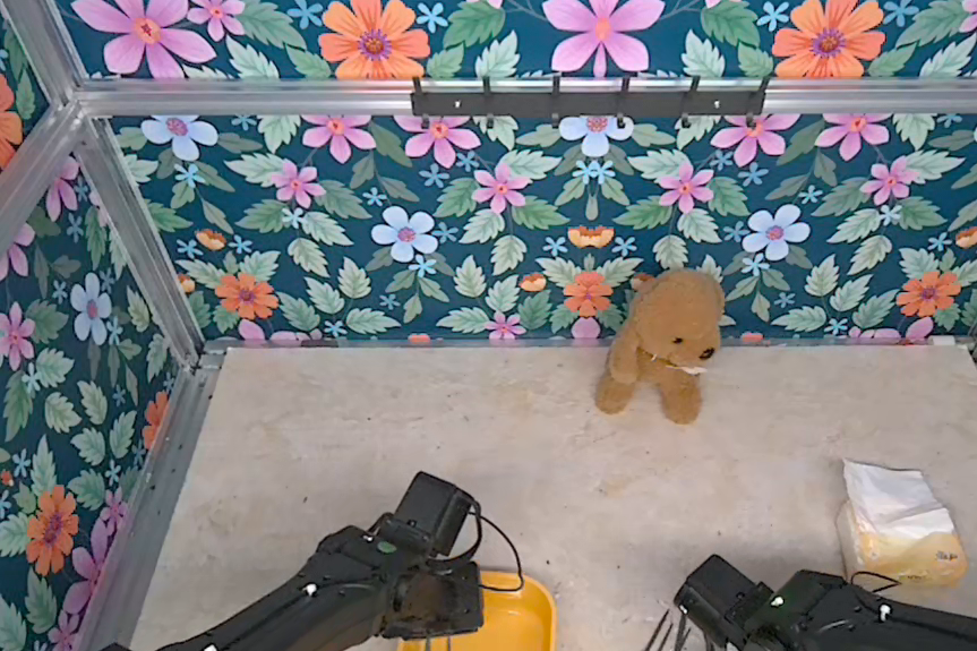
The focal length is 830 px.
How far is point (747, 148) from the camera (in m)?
1.028
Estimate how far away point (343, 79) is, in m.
0.946
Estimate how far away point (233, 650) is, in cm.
50.5
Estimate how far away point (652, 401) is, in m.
1.154
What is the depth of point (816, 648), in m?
0.619
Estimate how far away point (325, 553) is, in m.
0.634
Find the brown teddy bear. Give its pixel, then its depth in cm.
(668, 339), 101.8 cm
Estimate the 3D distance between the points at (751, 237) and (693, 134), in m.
0.181
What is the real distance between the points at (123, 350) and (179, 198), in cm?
21.8
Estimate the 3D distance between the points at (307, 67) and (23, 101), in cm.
30.3
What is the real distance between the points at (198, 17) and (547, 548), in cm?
70.9
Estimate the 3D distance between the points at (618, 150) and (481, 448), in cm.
42.3
